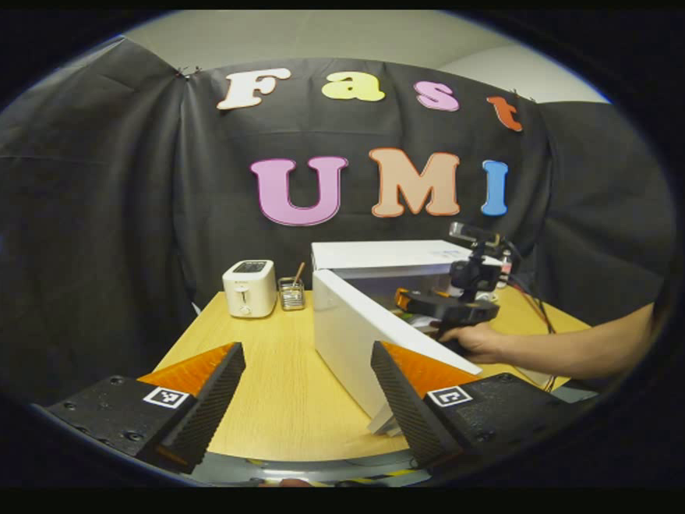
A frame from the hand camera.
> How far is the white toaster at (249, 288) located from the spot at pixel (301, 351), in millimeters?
Around 230 millimeters, point to point.
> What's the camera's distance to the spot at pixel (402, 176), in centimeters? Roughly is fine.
Estimated at 80 centimeters.
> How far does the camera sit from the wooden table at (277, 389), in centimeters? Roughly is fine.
39 centimeters, roughly.
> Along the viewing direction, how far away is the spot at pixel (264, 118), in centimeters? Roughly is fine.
Around 67 centimeters.
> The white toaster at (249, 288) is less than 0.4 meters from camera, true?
no
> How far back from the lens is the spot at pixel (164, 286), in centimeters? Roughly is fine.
The depth is 70 centimeters.
